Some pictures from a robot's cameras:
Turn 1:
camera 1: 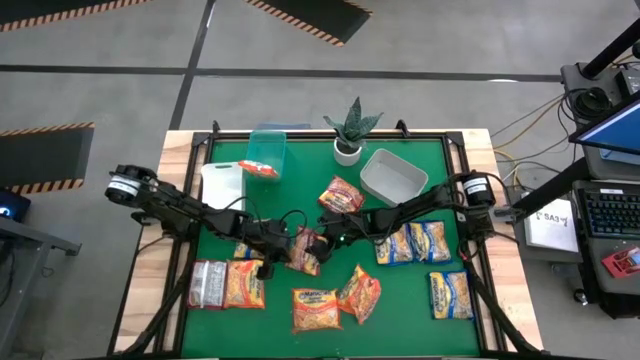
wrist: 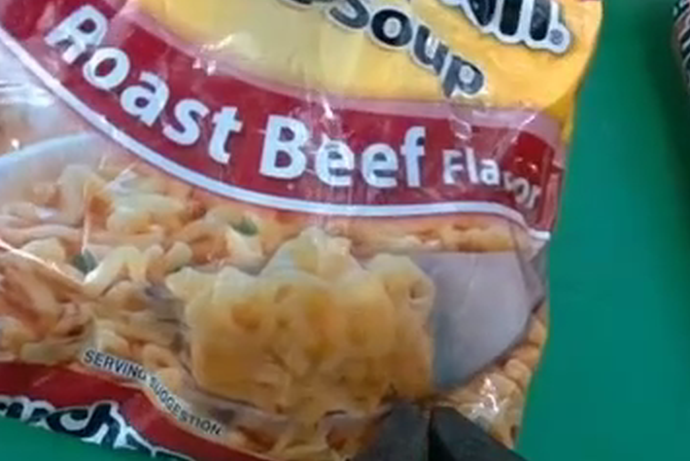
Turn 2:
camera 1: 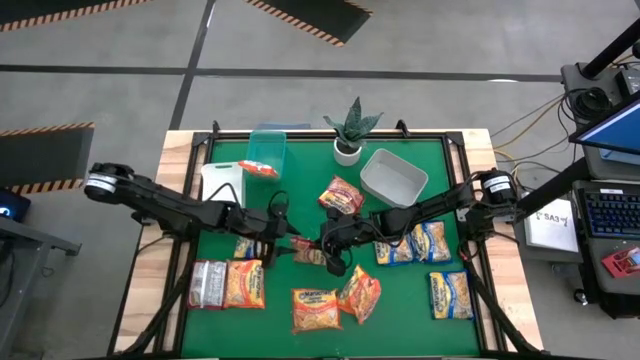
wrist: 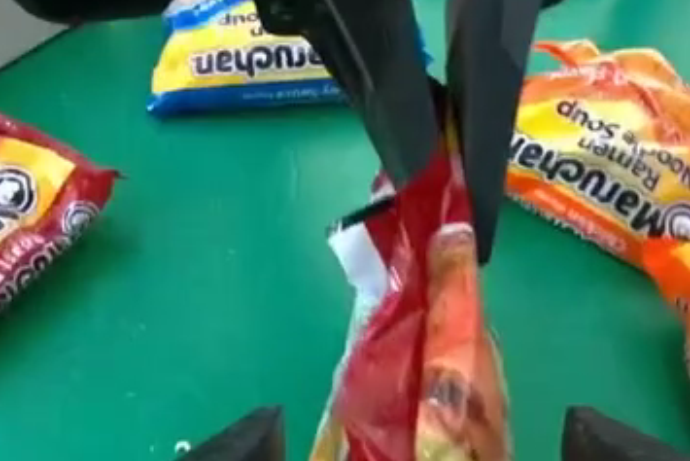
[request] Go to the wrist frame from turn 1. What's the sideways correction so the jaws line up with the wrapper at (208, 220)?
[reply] Left 3 centimetres
